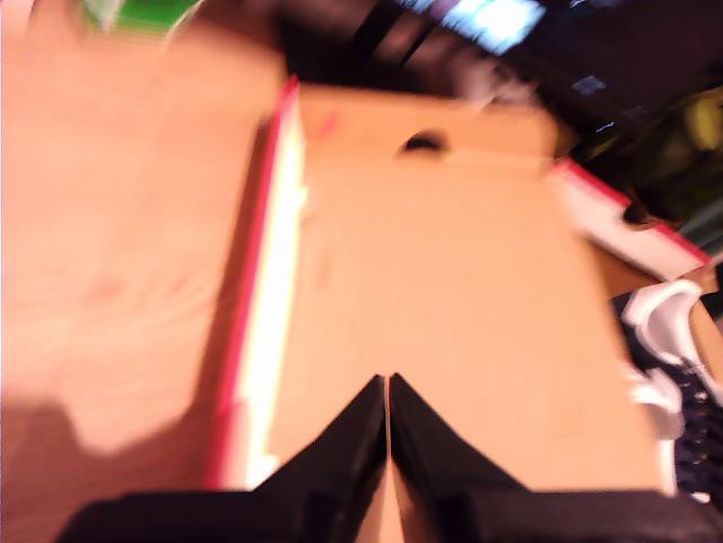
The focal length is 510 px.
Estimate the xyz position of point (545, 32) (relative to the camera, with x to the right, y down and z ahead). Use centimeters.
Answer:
(14.4, -21.2, 43.5)

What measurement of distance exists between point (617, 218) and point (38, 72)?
421 mm

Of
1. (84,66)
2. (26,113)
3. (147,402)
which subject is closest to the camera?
(147,402)

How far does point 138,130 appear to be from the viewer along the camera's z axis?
1.038ft

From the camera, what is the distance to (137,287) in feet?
0.88

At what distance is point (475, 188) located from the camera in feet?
1.35

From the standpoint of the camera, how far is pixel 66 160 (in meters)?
0.28

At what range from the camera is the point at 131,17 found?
0.36 metres

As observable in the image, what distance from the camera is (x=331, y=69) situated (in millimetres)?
464

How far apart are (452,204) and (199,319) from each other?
212 millimetres

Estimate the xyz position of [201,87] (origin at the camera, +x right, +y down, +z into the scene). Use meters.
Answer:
(-0.123, -0.139, 0.366)

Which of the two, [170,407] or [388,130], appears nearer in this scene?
[170,407]

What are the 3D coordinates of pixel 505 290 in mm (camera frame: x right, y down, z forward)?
(91, 6, 355)

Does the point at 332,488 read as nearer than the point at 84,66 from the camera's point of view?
Yes

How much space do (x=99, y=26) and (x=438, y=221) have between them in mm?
265

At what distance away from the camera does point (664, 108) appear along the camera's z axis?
0.54 m

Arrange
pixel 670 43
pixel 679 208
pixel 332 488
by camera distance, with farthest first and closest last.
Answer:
1. pixel 679 208
2. pixel 670 43
3. pixel 332 488

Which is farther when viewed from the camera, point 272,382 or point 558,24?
point 558,24

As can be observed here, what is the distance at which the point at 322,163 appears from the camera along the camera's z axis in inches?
15.56

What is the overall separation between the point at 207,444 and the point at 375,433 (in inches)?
6.92

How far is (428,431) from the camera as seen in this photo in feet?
0.32

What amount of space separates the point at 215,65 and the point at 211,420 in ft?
0.88

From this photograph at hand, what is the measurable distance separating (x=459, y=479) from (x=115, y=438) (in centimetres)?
19.9
